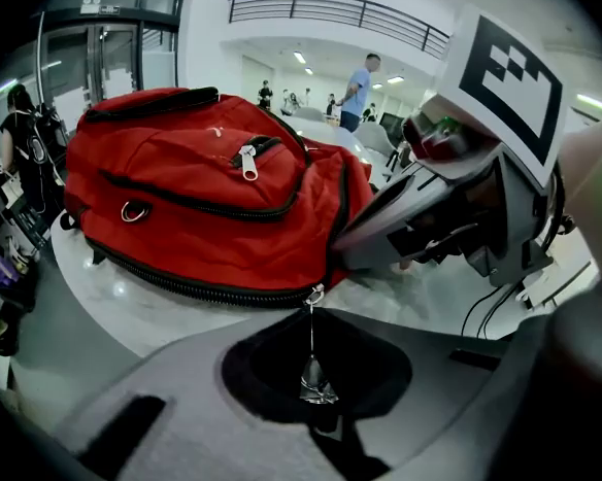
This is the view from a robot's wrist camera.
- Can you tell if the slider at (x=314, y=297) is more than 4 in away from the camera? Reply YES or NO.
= YES
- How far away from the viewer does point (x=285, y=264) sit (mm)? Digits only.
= 119
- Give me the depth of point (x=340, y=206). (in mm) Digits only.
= 177
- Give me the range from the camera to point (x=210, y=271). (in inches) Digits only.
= 4.1
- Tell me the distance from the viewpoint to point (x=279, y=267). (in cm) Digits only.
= 11.8
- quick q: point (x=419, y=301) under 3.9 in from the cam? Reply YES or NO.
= NO
